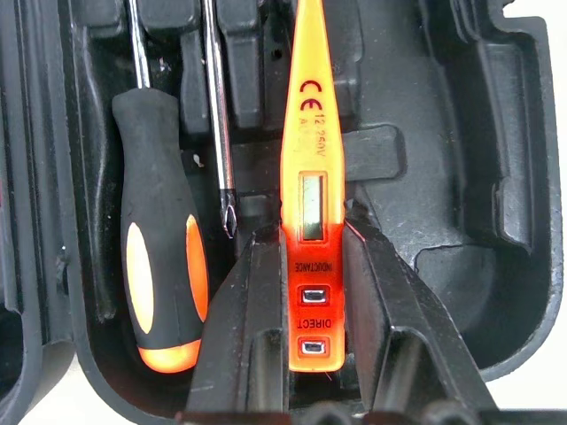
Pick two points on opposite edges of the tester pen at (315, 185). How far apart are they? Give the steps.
Actual span ≈ 1.6 cm
Edges: (281, 185), (344, 185)
Span in the image = 344 - 281 = 63 px
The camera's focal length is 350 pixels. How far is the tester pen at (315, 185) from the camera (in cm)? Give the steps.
Distance from the camera = focal length × actual span / span in the image = 350 × 1.6 / 63 = 8.9 cm
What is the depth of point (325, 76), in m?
0.091
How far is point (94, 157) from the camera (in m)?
0.097
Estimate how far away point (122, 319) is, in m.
0.101
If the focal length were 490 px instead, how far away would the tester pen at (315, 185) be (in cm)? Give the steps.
Distance from the camera = focal length × actual span / span in the image = 490 × 1.6 / 63 = 12.4 cm
